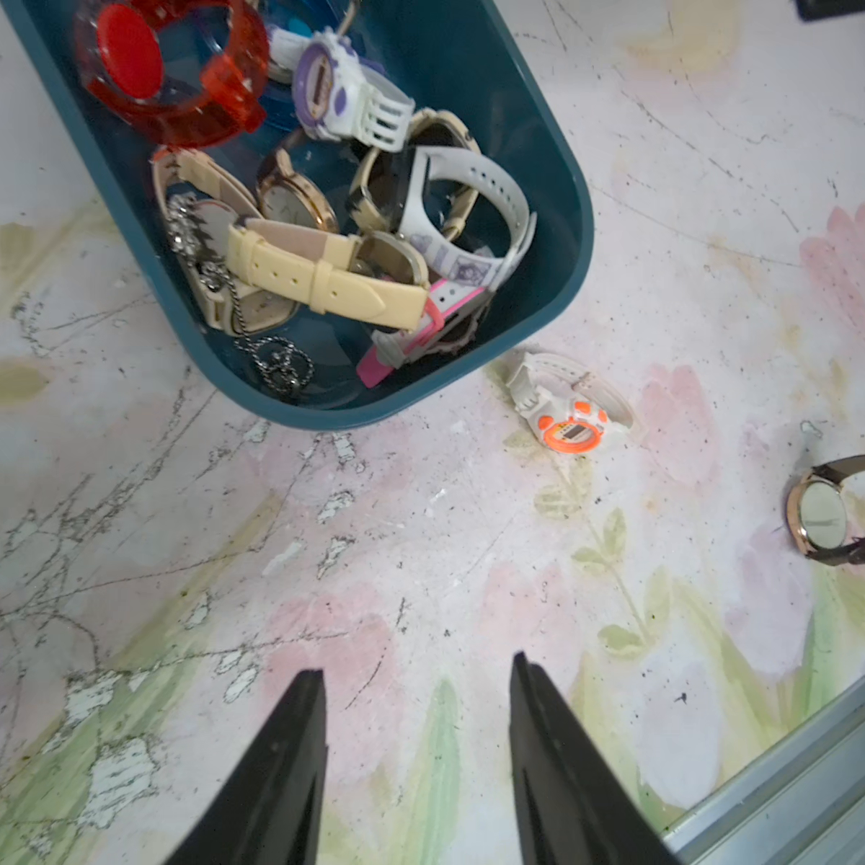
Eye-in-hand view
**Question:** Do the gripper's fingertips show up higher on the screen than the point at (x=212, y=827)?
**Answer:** Yep.

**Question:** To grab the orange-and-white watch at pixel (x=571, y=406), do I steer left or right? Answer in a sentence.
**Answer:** Horizontally, the orange-and-white watch at pixel (x=571, y=406) is offset from the gripper to the right.

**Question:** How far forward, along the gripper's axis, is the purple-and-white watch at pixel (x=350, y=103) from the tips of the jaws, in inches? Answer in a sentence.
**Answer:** The along-axis distance from the fingertips to the purple-and-white watch at pixel (x=350, y=103) works out to 5.6 in.

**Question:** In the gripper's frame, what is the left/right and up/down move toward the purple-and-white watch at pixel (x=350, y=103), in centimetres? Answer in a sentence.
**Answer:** The alignment correction needed for the purple-and-white watch at pixel (x=350, y=103) in the gripper frame is 2.5 cm left and 10.5 cm up.

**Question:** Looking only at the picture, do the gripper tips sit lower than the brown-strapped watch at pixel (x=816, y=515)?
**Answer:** Yep.

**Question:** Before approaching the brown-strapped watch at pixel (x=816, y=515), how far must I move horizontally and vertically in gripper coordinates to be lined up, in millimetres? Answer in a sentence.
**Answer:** The sideways and vertical offset from the gripper's axis to the brown-strapped watch at pixel (x=816, y=515) is 234 mm right and 87 mm down.

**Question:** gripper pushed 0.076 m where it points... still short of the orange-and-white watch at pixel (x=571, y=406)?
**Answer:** yep

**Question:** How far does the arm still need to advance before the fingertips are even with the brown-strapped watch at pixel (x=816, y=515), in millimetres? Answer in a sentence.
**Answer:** In the gripper's forward direction, the gap from the tips to the brown-strapped watch at pixel (x=816, y=515) measures 168 mm.

